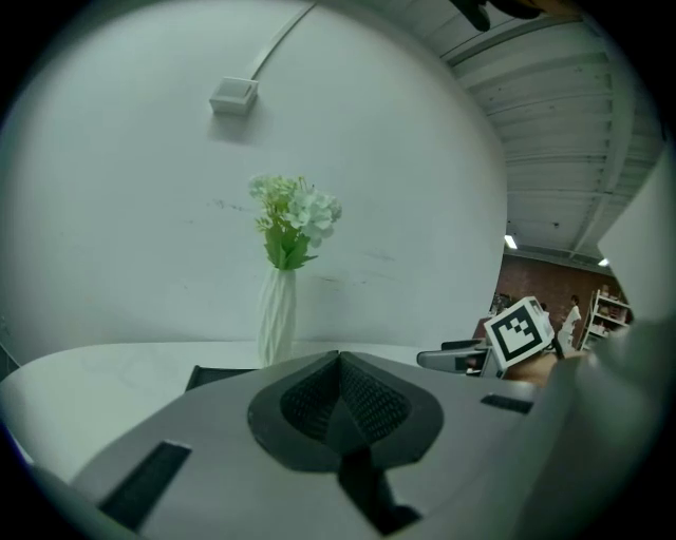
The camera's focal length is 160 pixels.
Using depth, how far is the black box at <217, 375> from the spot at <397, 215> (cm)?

56.0 centimeters

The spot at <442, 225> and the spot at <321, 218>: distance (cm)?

59.5 centimeters

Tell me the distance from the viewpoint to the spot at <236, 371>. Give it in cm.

18.1 centimeters

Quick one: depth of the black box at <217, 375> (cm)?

16.1 centimeters

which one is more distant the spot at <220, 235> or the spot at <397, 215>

The spot at <397, 215>

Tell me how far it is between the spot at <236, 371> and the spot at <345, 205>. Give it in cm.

41.3 centimeters

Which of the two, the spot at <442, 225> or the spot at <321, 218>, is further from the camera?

The spot at <442, 225>

